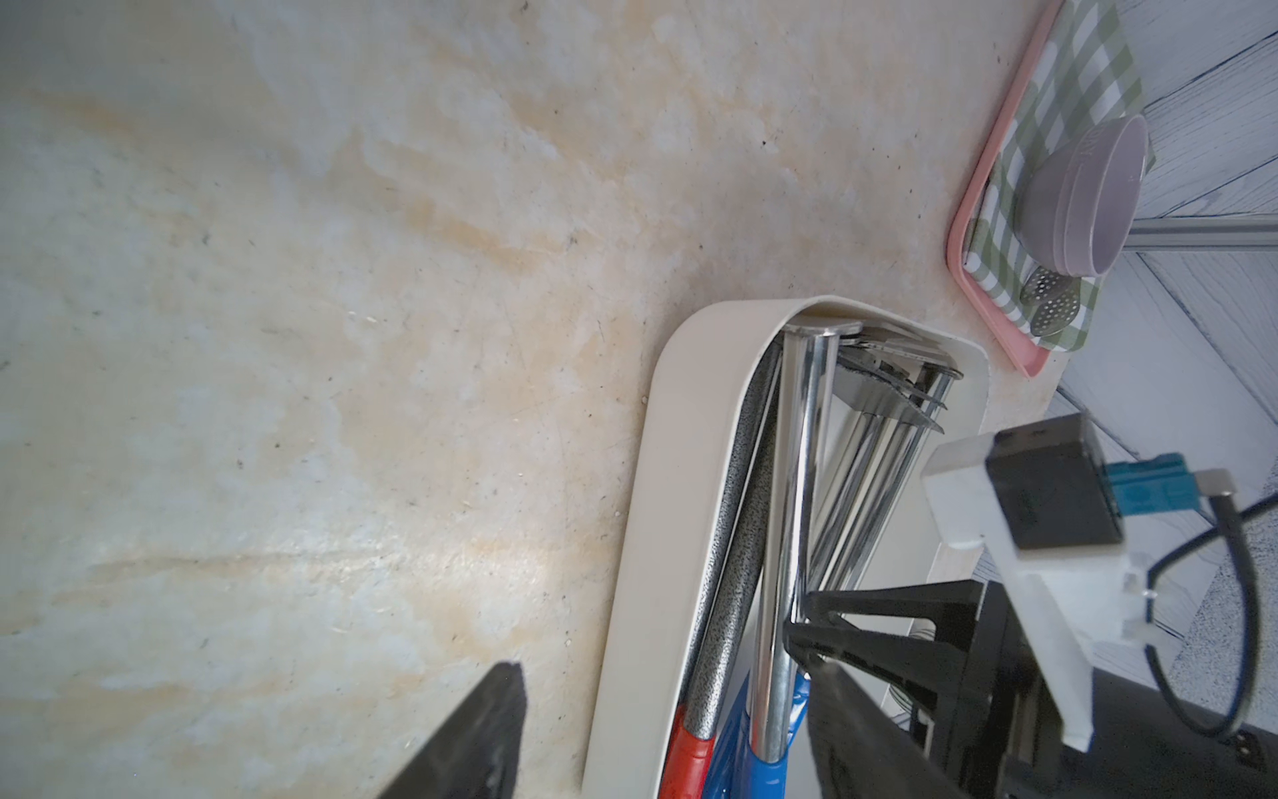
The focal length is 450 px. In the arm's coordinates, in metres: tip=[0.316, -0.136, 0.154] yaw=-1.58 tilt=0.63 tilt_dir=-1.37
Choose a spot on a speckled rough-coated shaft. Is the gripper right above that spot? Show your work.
Speckled rough-coated shaft: at (737, 552)
Where the gripper would land: (470, 442)
Error right in the picture ≈ 0.098 m
Error up in the picture ≈ -0.053 m
Picture right, in the arm's axes = (cos(yaw), sin(yaw)) = (cos(-1.58), sin(-1.58)) = (-0.009, -1.000)
Picture up, in the arm's axes = (-sin(yaw), cos(yaw)) = (1.000, -0.009)
Move = error right * picture right + error up * picture up = 0.098 * (-0.009, -1.000) + (-0.053) * (1.000, -0.009) = (-0.054, -0.098) m
Goal = tip + move = (0.316, -0.136) + (-0.054, -0.098) = (0.262, -0.234) m
Distance to move = sqrt((-0.054)^2 + (-0.098)^2) = 0.112 m
Lined up (within 0.02 m)? 0.112 >= 0.02, so no
